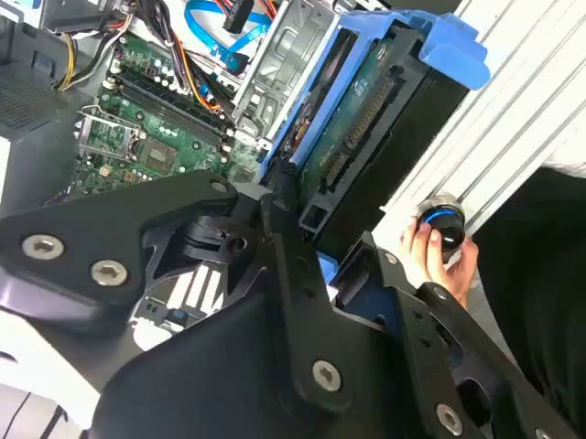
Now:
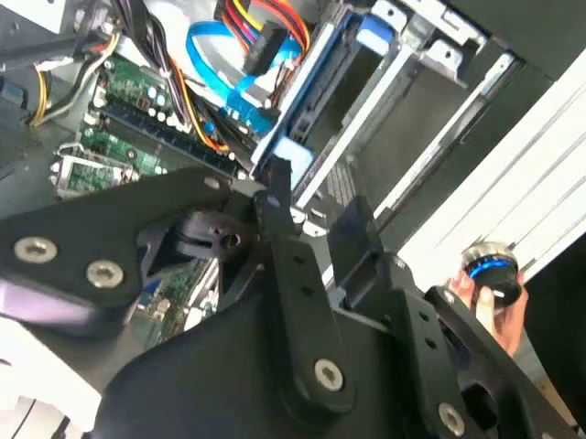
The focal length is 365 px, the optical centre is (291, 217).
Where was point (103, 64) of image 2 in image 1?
[118, 39]
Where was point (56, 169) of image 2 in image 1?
[79, 126]
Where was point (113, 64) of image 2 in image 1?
[126, 40]
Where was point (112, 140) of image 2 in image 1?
[124, 104]
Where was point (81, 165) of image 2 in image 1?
[99, 124]
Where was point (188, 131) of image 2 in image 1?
[186, 93]
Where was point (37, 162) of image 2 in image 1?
[65, 117]
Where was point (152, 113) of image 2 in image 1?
[157, 80]
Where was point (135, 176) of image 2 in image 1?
[143, 136]
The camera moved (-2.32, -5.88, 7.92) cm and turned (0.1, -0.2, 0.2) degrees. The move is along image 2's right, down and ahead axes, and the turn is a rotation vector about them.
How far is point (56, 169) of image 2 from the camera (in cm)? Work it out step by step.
Same point in image 1: (79, 126)
Lens distortion: small
With the camera's turn undone = (79, 126) rotated by (-0.1, 0.2, -0.2) degrees = (80, 128)
Disparity in y = 128 - 169 = -41 px
Pixels from centre = 128 - 217 = -89 px
Depth = (focal length * move down - pixels from centre * move ahead) / disparity = (365 * (-5.88) - (-89) * 7.92) / (-41) = (-2146.2 - (-704.88)) / (-41) = -1441.32 / (-41) = 35.2 cm
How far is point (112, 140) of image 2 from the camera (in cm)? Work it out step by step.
Same point in image 1: (124, 104)
Lens distortion: small
With the camera's turn undone = (124, 104) rotated by (-0.1, 0.2, -0.2) degrees = (125, 105)
Disparity in y = 105 - 140 = -35 px
Pixels from centre = 105 - 217 = -112 px
Depth = (focal length * move down - pixels from centre * move ahead) / disparity = (365 * (-5.88) - (-112) * 7.92) / (-35) = (-2146.2 - (-887.04)) / (-35) = -1259.16 / (-35) = 36.0 cm
